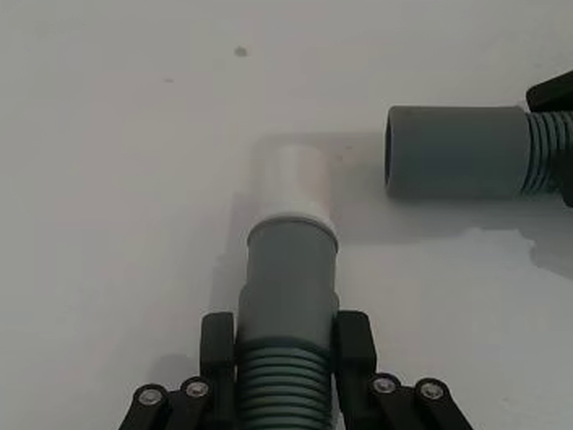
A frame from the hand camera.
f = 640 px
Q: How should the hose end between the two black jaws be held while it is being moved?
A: It should be gripped firmly but gently, so that the ribbed section is not crushed.
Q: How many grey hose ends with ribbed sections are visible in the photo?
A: There are two grey hose ends with ribbed sections.
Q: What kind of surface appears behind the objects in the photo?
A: A plain, pale surface
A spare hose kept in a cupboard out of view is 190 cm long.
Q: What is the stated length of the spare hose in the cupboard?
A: 190 cm
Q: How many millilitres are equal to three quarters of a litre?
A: Three quarters of a litre is equal to 750 millilitres.
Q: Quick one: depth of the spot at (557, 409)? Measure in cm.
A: 14.2 cm
